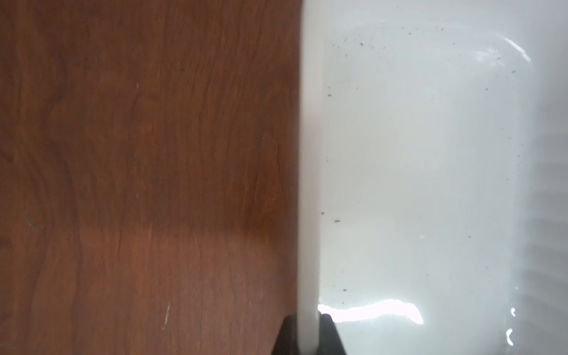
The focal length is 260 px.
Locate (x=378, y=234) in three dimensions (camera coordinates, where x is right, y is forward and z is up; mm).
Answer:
(55, 143, -31)

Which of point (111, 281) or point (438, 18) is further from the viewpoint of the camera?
point (111, 281)

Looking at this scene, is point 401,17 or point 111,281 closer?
point 401,17

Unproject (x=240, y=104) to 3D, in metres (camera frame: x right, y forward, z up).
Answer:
(-0.022, 0.140, 0.036)

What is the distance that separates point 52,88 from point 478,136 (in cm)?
22.9

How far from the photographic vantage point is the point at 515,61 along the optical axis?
0.440 ft

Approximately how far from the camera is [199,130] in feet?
0.463

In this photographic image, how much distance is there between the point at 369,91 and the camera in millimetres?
134

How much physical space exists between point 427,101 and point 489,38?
4.9 centimetres

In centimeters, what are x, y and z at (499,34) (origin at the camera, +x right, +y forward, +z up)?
(12.1, 13.1, 7.5)

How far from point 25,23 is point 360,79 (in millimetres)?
166

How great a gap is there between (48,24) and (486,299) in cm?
28.0

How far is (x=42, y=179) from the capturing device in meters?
0.144

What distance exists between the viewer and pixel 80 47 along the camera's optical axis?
13.7cm

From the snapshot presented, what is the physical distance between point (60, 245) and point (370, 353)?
7.04 inches

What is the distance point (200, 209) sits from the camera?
0.146 metres

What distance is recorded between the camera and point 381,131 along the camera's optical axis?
0.137m

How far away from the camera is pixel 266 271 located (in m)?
0.149

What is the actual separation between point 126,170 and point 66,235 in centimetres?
4.4

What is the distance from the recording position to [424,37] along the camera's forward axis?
13.1 centimetres
